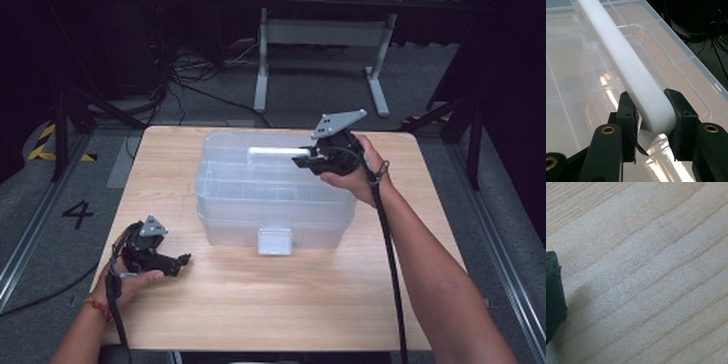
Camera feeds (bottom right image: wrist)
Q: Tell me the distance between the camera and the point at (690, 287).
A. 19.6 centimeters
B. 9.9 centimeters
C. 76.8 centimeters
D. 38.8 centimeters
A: B
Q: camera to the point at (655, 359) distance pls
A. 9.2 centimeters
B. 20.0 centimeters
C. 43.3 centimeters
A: A
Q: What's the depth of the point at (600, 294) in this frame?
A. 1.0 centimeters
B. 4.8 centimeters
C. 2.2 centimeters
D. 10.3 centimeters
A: D
